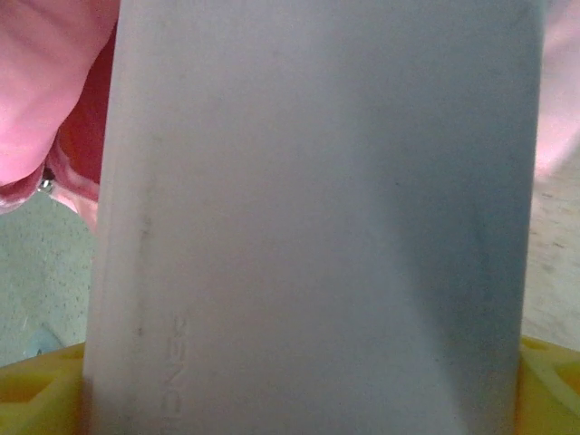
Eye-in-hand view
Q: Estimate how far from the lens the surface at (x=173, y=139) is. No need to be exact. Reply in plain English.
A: About 66 millimetres.
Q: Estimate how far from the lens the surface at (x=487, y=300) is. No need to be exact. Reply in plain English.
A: About 68 millimetres.
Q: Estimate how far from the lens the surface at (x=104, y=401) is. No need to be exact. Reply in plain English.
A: About 60 millimetres.
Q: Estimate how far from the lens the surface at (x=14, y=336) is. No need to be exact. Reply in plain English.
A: About 463 millimetres.
